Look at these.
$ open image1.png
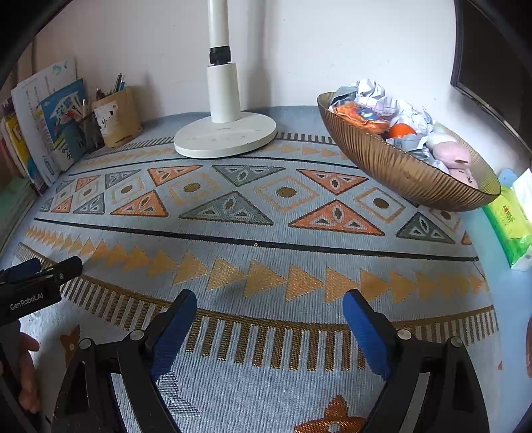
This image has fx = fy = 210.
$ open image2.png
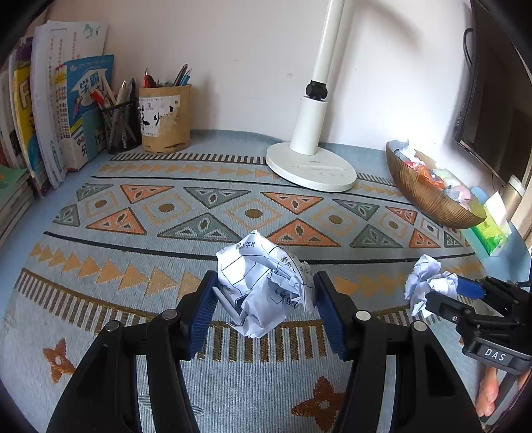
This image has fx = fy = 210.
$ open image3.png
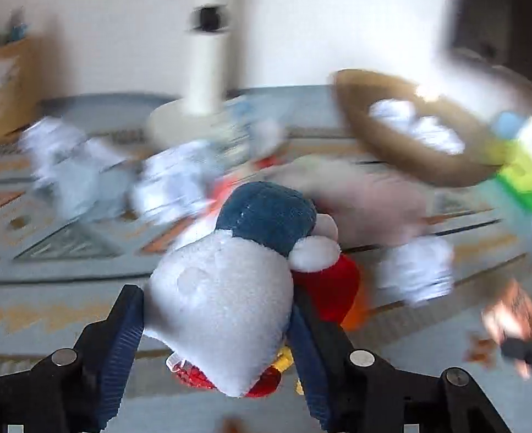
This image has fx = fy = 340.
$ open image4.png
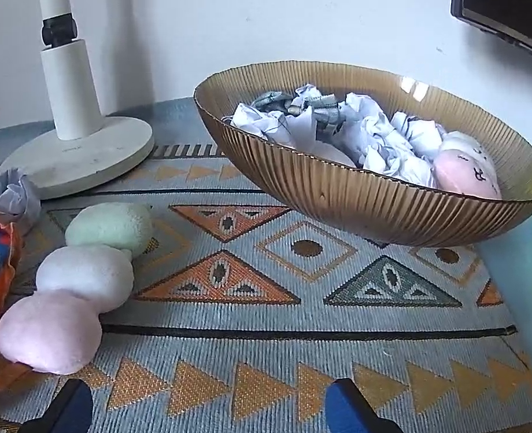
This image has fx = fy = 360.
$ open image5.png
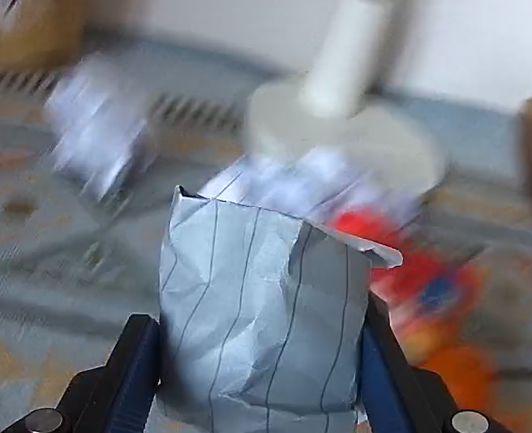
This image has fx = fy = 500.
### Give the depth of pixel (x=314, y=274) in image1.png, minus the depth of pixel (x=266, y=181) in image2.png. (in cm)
-14.2 cm.

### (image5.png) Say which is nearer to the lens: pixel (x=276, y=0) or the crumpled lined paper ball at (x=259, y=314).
The crumpled lined paper ball at (x=259, y=314).

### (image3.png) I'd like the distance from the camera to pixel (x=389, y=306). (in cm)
23.8 cm.

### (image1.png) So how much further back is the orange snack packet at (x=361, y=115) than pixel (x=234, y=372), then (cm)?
5.2 cm.

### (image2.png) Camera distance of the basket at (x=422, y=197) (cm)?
24.9 cm.

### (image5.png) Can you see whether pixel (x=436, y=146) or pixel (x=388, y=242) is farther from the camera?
Pixel (x=436, y=146).

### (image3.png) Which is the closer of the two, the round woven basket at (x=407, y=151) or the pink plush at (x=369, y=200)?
The pink plush.

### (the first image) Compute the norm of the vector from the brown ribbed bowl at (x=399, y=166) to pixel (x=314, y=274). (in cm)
11.0 cm.

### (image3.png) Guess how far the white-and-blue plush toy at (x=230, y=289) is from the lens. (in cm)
10.1 cm.

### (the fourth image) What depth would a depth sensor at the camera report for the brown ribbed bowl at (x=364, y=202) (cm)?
15.8 cm.

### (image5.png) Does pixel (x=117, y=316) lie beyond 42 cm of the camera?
No.

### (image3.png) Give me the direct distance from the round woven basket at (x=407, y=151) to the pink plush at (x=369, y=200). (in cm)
16.1 cm.

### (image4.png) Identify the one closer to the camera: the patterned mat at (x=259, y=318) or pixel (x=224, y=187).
The patterned mat at (x=259, y=318).

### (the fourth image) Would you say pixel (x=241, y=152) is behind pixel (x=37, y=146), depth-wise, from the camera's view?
No.

